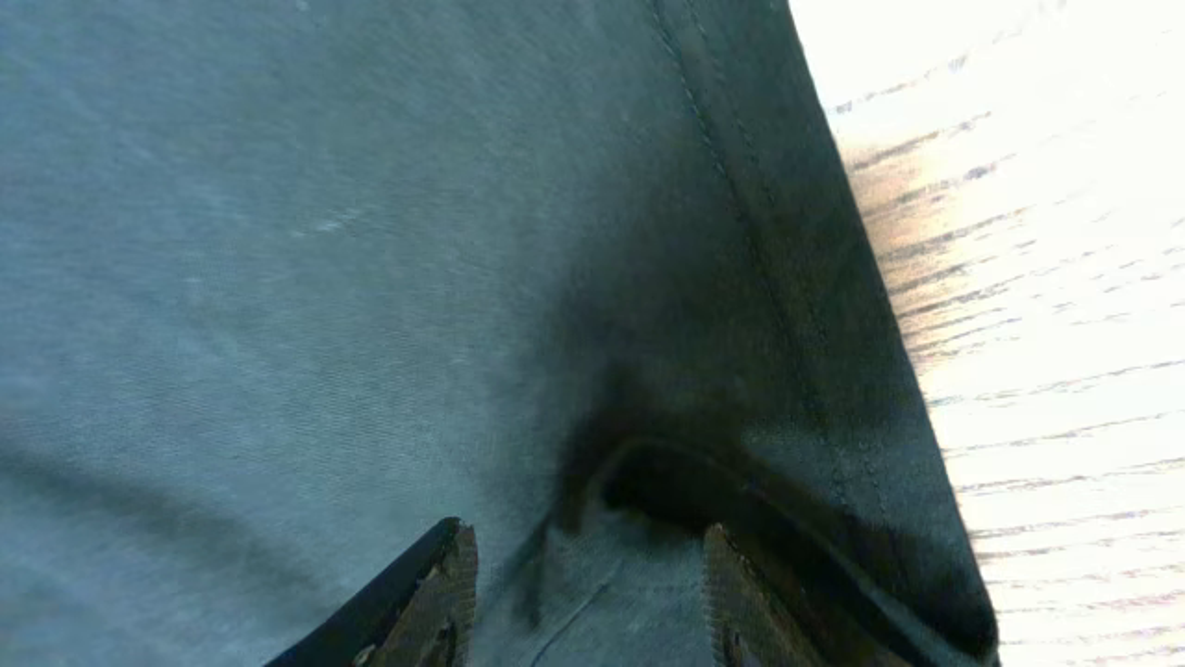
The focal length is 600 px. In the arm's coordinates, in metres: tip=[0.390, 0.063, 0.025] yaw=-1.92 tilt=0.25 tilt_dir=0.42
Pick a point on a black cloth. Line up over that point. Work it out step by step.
Black cloth: at (430, 243)
Going straight down, the gripper lands at: (612, 468)
Error right in the image ~ -0.038 m
Error up in the image ~ 0.044 m
Image right, in the arm's axes = (cos(yaw), sin(yaw)) = (cos(-1.92), sin(-1.92)) = (-0.342, -0.940)
Image up, in the arm's axes = (-sin(yaw), cos(yaw)) = (0.940, -0.342)
Move = error right * image right + error up * image up = -0.038 * (-0.342, -0.940) + 0.044 * (0.940, -0.342) = (0.054, 0.021) m
Goal = tip + move = (0.390, 0.063) + (0.054, 0.021) = (0.444, 0.084) m
Distance to move = sqrt(0.054**2 + 0.021**2) = 0.058 m
Already lined up (within 0.02 m)? 0.058 >= 0.02, so no
